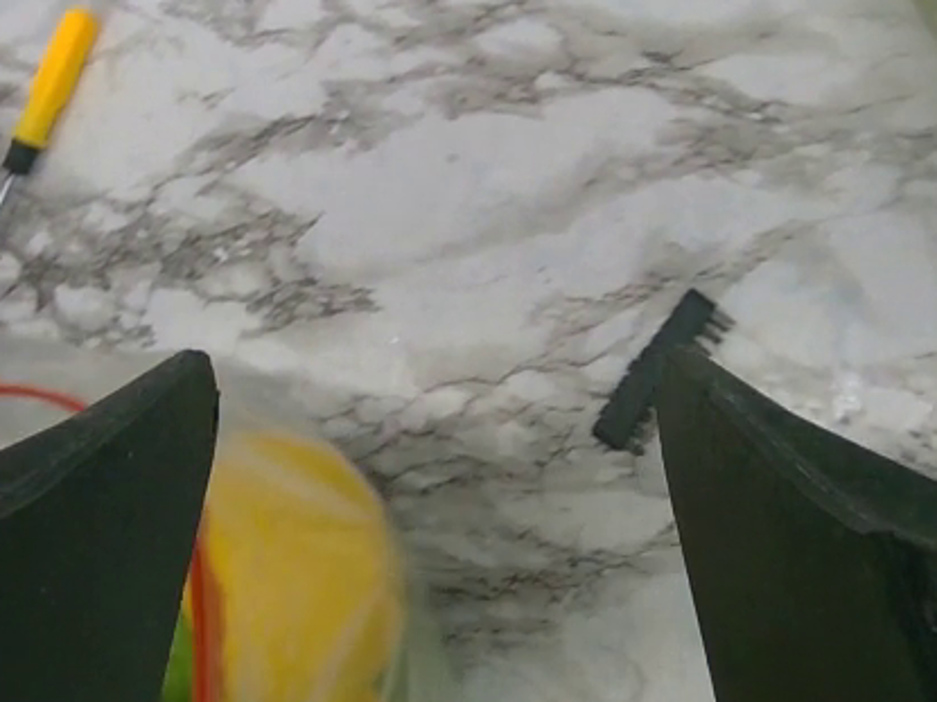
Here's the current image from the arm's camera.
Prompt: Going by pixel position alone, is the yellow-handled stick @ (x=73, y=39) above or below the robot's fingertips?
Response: Above

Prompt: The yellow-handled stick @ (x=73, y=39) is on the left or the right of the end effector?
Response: Left

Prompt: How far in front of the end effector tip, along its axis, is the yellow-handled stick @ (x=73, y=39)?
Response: Around 0.33 metres

